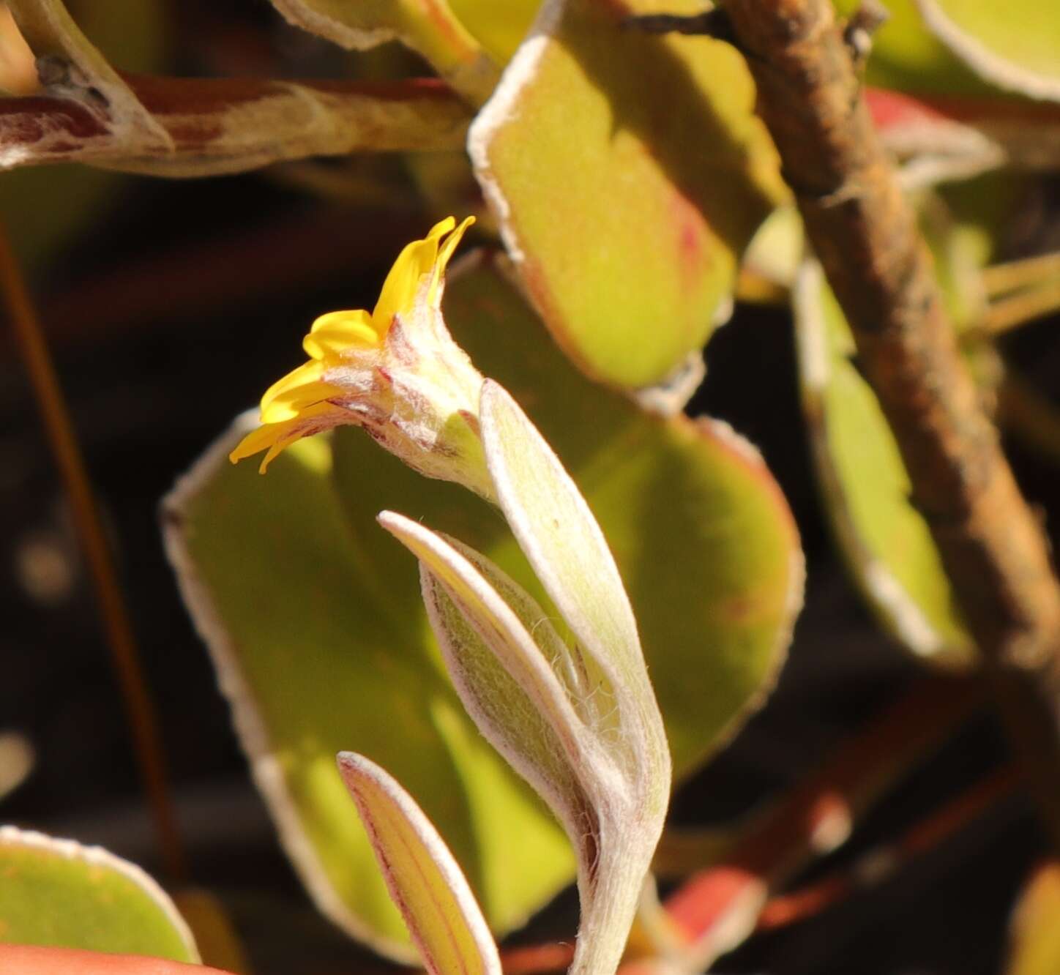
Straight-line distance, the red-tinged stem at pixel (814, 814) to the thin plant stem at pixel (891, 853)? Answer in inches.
Just about 0.3 inches.
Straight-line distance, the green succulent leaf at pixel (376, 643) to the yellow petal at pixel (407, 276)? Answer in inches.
Just about 0.9 inches.
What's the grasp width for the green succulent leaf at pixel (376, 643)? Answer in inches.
1.0 inches, roughly.
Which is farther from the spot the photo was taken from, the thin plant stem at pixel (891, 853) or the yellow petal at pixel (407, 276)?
the thin plant stem
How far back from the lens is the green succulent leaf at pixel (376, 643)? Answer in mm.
It's 88 millimeters away.
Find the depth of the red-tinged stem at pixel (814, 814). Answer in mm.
Close to 112 millimeters.
